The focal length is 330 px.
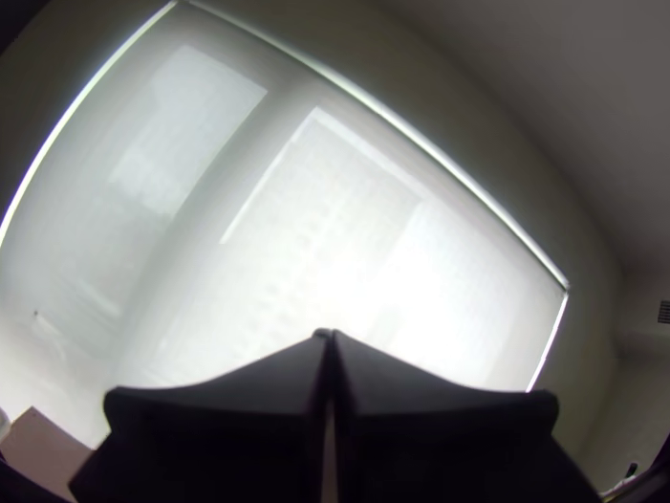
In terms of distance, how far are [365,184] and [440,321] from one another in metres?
0.479

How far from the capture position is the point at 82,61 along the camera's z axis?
0.669 metres

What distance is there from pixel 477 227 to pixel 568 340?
764mm

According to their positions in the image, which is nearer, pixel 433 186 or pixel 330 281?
pixel 330 281

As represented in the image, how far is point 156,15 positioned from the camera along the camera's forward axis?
2.454 feet

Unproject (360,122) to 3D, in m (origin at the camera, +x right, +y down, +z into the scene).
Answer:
(0.078, -0.385, 0.935)

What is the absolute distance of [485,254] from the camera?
1052 millimetres

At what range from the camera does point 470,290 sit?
3.360 ft

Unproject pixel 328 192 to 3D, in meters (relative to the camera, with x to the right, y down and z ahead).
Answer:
(-0.018, -0.160, 0.889)

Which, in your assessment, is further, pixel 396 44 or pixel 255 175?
pixel 396 44

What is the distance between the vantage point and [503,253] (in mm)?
1081

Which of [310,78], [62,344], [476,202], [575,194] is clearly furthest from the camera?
[575,194]

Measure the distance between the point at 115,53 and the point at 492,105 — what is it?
1341 millimetres

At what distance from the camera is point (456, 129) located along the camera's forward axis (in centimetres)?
102.5

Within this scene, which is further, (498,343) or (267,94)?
(498,343)

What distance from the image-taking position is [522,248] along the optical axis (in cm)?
112.0

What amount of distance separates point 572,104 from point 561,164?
32.8cm

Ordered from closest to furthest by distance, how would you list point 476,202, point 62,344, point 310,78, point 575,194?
point 62,344 → point 310,78 → point 476,202 → point 575,194

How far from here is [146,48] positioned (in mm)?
739

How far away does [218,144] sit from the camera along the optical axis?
80.3cm

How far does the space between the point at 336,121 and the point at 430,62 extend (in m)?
0.472

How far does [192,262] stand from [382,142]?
0.639m

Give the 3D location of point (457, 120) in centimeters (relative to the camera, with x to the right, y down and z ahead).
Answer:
(42.7, -45.8, 103.1)
